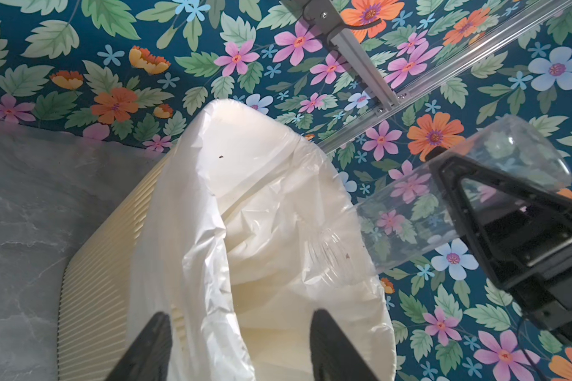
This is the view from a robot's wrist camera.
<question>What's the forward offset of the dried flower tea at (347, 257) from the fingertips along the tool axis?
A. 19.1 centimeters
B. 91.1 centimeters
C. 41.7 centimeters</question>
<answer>A</answer>
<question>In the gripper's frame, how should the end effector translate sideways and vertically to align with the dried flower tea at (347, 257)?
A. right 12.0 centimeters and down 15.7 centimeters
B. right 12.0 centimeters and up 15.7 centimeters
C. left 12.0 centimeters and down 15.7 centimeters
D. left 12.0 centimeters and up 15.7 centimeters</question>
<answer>A</answer>
